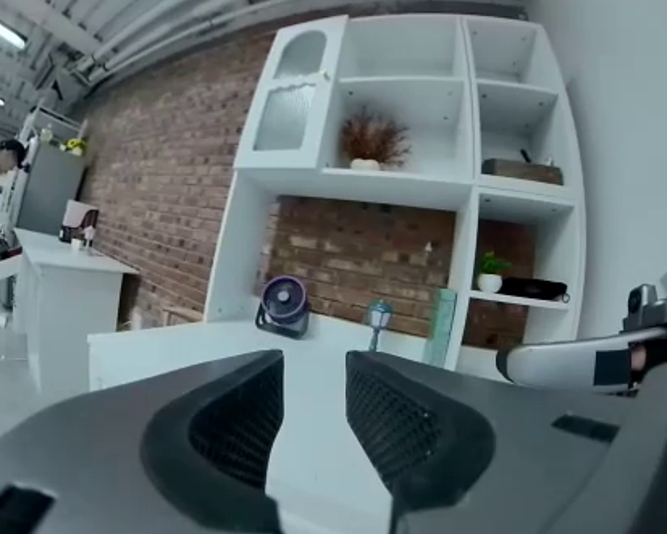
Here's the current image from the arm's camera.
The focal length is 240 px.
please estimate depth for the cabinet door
roughly 65.4 centimeters

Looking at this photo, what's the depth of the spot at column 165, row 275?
roughly 116.8 centimeters

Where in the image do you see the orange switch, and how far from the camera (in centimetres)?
I can't tell, because I don't see any orange switch.

